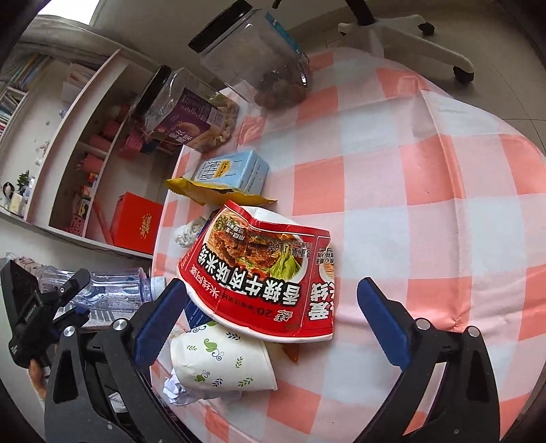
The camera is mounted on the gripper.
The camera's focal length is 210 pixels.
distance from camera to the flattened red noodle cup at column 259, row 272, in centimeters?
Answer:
14 centimeters.
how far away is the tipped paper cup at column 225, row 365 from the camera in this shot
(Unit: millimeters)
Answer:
126 millimeters.
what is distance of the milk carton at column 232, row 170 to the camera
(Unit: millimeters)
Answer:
231 millimeters.
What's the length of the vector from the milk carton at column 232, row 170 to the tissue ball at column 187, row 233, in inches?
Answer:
4 inches.
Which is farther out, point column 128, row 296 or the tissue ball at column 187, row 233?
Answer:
The tissue ball at column 187, row 233.
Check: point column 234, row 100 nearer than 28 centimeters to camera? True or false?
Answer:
False.
